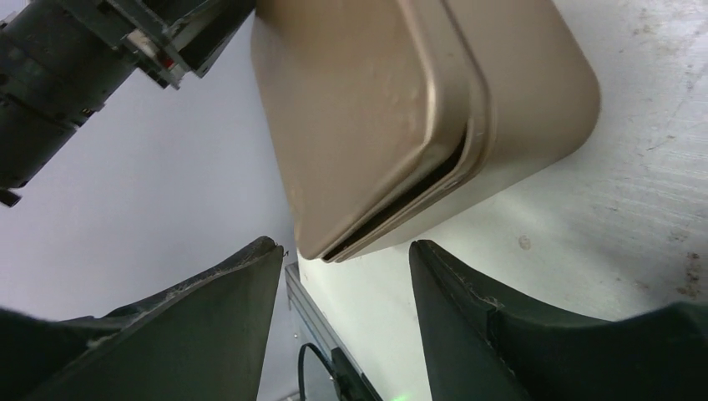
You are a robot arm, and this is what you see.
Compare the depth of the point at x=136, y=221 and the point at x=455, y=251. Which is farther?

The point at x=136, y=221

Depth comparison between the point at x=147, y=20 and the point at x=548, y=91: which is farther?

The point at x=147, y=20

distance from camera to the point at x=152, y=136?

Roughly 454 millimetres

